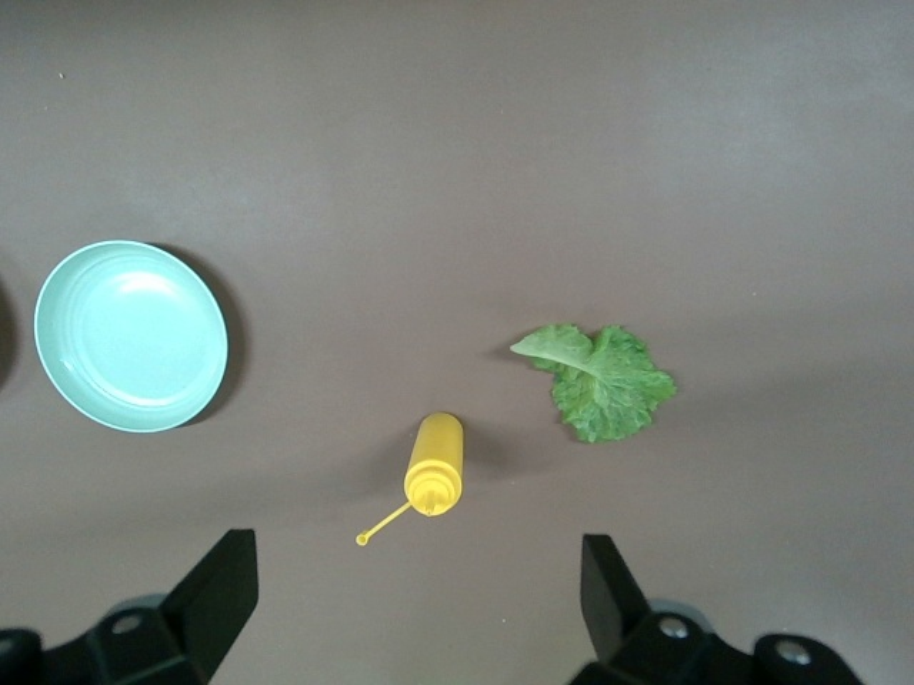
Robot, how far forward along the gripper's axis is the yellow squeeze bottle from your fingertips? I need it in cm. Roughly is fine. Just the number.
27
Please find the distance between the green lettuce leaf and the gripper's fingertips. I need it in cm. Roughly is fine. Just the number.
42
